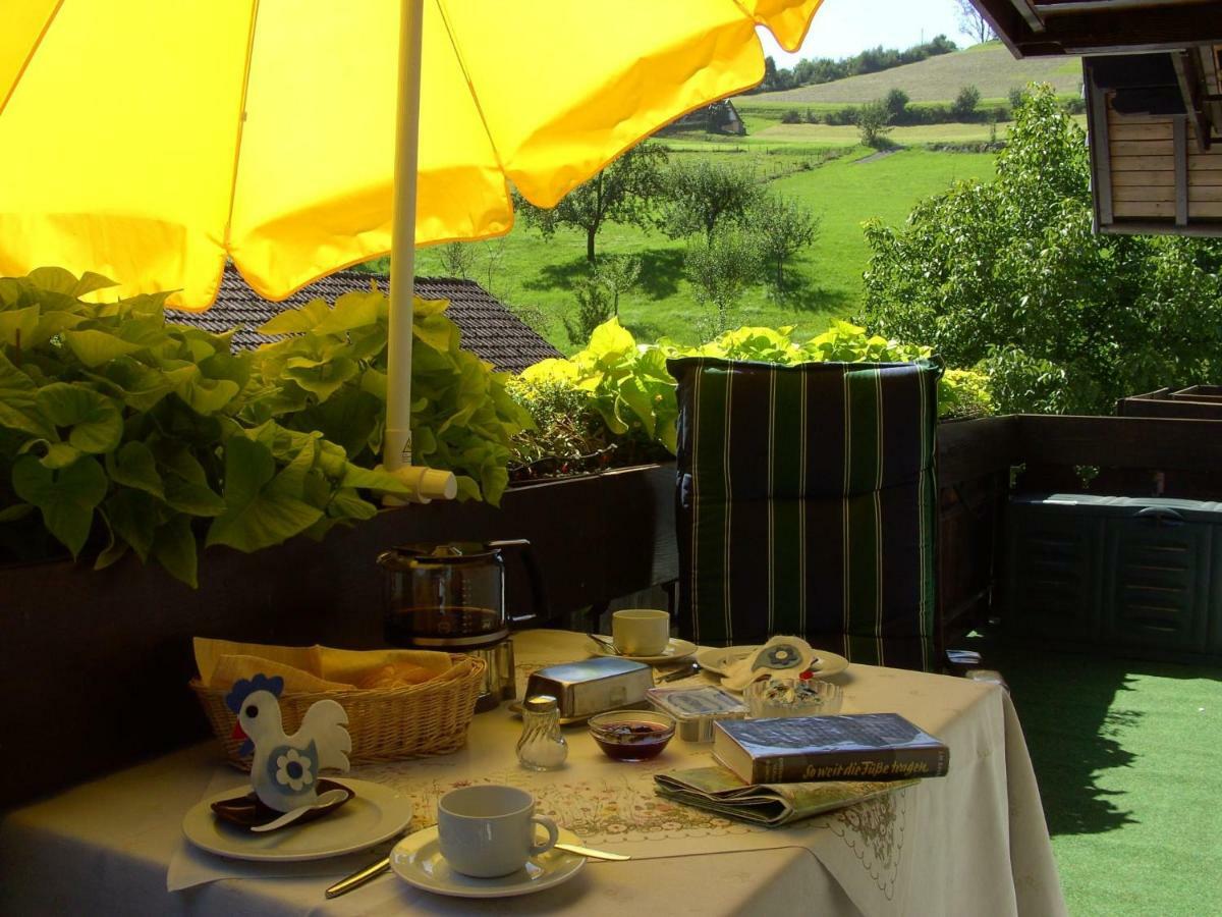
Before I pick it up, is the green striped cushion near (808, 506) wider than 0.28 m? True or false? Answer: true
Which has more distance from the camera: the wicker bread basket near (374, 715) or the green striped cushion near (808, 506)? Answer: green striped cushion
Estimate the real-world distance between the green striped cushion near (808, 506) and the folded napkin near (304, 664). I need it in metres. Answer: 1.37
Which is nearer to the camera, would you say: the white saucer near (310, 837) or the folded napkin near (304, 664)? Answer: white saucer
Looking at this photo, what's the depth of the folded newspaper near (766, 796), in metres? Answer: 1.59
